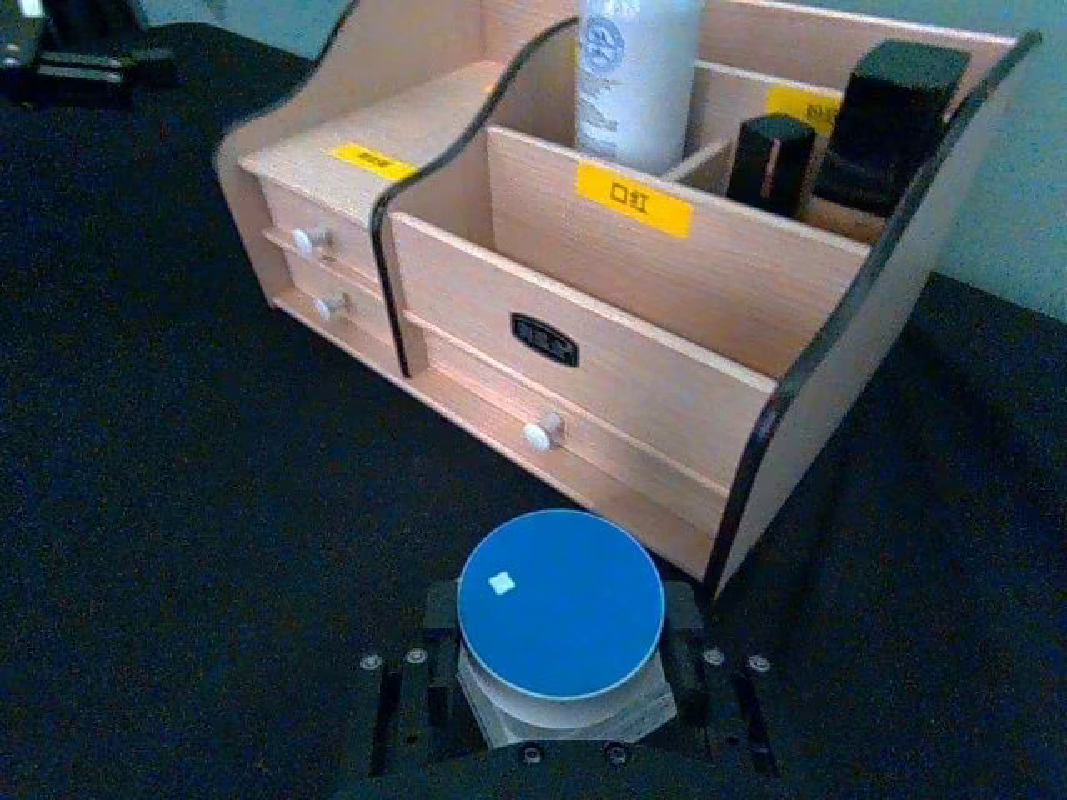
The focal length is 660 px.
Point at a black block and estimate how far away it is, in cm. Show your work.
Location: (892, 125)
Edge pixels: (839, 107), (938, 142)
Span in the image = √((938 − 839)² + (142 − 107)²) = 105 px
Actual span ≈ 3.0 cm
Distance = focal length × actual span ÷ span in the image = 660 × 3.0 ÷ 105 = 18.9 cm
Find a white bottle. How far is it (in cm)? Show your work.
Location: (634, 75)
Edge pixels: (575, 85), (692, 90)
Span in the image = √((692 − 575)² + (90 − 85)²) = 117 px
Actual span ≈ 4.4 cm
Distance = focal length × actual span ÷ span in the image = 660 × 4.4 ÷ 117 = 24.8 cm
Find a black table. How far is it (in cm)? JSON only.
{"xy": [152, 484], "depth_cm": 27.9}
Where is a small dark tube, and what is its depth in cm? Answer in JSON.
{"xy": [771, 162], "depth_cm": 22.1}
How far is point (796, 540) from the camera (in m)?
0.246
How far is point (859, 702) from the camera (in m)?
0.205
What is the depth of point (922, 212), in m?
0.198
